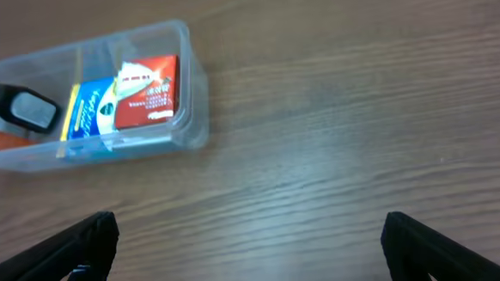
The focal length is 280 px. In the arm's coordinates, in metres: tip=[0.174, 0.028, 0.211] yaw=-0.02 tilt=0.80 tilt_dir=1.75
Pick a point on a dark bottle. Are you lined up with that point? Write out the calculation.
Dark bottle: at (26, 108)
Going straight down, the gripper lands at: (287, 227)
Gap right in the picture ≈ -0.347 m
Gap up in the picture ≈ 0.150 m
Picture right, in the arm's axes = (cos(yaw), sin(yaw)) = (cos(-0.02), sin(-0.02)) = (1.000, -0.020)
Picture up, in the arm's axes = (-sin(yaw), cos(yaw)) = (0.020, 1.000)
Move = gap right × picture right + gap up × picture up = -0.347 × (1.000, -0.020) + 0.150 × (0.020, 1.000) = (-0.344, 0.157) m
Goal = tip + move = (0.174, 0.028) + (-0.344, 0.157) = (-0.170, 0.185) m
Distance to move = √((-0.344)² + 0.157²) = 0.378 m
Lined up (within 0.02 m)? 0.378 ≥ 0.02, so no
